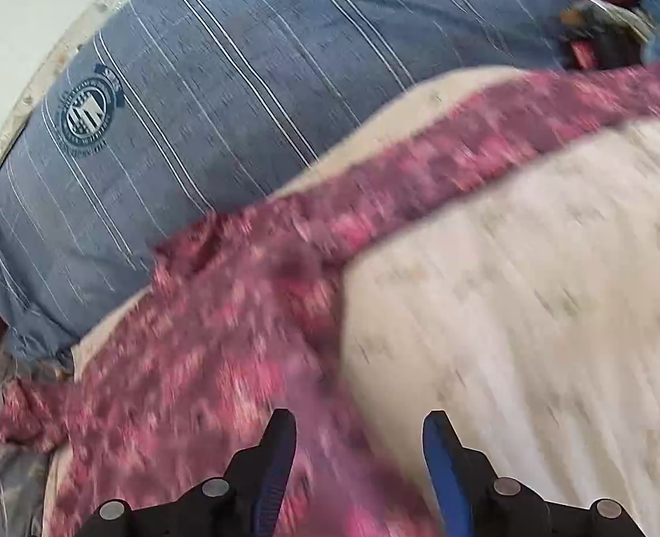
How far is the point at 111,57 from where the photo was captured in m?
0.41

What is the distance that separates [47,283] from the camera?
0.53m

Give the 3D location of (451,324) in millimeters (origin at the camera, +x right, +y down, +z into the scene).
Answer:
(55, 25, 157)

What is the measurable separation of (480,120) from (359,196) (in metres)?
0.12

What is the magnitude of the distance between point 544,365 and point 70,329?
0.73m

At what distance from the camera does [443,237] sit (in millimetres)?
199

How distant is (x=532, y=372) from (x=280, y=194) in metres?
0.38

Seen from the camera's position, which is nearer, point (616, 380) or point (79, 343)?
point (616, 380)

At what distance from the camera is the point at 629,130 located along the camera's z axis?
166 millimetres

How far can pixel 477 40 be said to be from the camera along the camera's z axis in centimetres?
35.7

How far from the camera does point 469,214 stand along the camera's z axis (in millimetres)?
198

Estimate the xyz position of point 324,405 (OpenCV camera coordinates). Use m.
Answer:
(-0.003, 0.063, 0.159)

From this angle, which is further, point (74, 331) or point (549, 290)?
point (74, 331)

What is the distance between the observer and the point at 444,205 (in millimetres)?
220

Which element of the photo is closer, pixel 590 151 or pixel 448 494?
pixel 448 494

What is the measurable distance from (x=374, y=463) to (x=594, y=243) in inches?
5.60

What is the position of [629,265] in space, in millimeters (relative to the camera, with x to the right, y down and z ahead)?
(132, -7, 121)

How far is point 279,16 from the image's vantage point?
0.38 meters

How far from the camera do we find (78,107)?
17.00 inches

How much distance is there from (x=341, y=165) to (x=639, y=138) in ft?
0.95

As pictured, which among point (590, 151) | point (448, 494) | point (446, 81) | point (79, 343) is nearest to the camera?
point (448, 494)

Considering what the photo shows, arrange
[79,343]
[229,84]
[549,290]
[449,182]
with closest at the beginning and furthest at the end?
[549,290] < [449,182] < [229,84] < [79,343]

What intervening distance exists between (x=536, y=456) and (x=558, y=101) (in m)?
0.25
